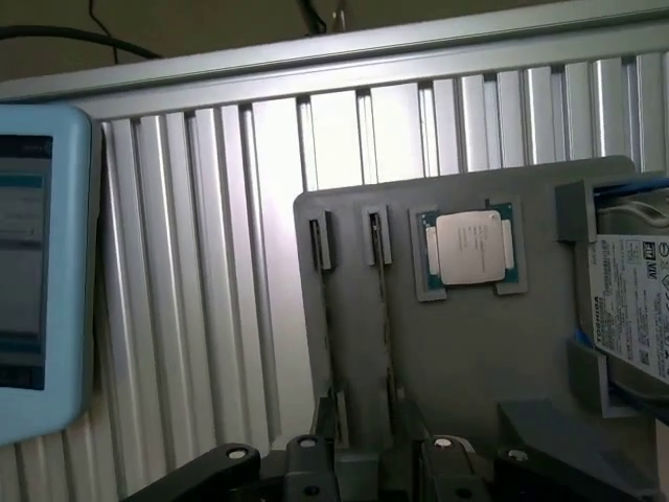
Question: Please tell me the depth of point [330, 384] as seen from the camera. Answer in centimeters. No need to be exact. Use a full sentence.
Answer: The camera sees point [330, 384] at a depth of 26 cm.

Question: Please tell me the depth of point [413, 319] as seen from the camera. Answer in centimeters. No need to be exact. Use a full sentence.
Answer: The camera sees point [413, 319] at a depth of 26 cm.

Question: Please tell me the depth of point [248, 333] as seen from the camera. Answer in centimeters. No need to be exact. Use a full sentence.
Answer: The camera sees point [248, 333] at a depth of 28 cm.

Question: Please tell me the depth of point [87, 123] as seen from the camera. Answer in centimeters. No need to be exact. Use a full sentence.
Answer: The camera sees point [87, 123] at a depth of 27 cm.

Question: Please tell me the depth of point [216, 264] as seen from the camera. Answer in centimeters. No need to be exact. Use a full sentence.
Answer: The camera sees point [216, 264] at a depth of 29 cm.

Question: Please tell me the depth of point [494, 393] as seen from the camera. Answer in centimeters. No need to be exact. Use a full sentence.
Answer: The camera sees point [494, 393] at a depth of 26 cm.

